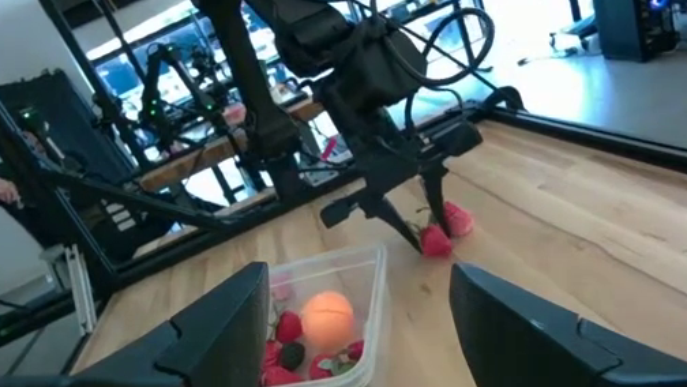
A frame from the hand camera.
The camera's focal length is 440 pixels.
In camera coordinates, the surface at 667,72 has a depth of 3131 millimetres.
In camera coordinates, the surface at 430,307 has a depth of 424 millimetres.
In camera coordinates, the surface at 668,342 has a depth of 299 millimetres.
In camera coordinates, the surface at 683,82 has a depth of 2914 millimetres.
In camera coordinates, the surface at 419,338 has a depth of 392 millimetres.
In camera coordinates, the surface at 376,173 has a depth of 443 millimetres.
